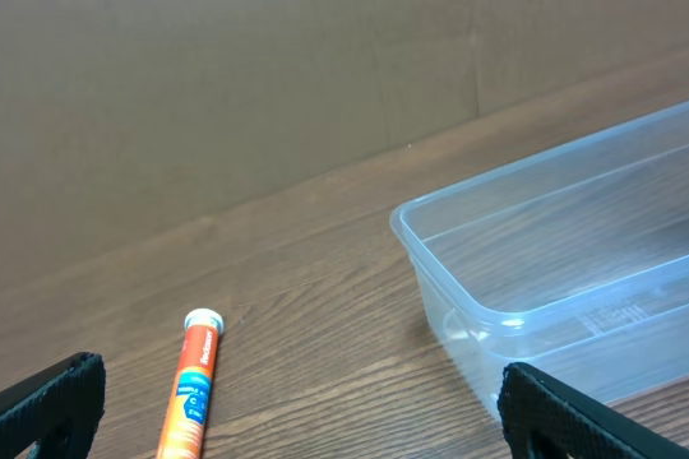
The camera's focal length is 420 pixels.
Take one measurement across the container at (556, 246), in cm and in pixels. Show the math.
True size ~ 15.8 cm
Opposite edges: (546, 152), (631, 394)
Size in pixels = sqrt((631 - 546)**2 + (394 - 152)**2) = 256 px
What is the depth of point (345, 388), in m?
0.294
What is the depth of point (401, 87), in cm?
59.4
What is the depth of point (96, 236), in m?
0.606
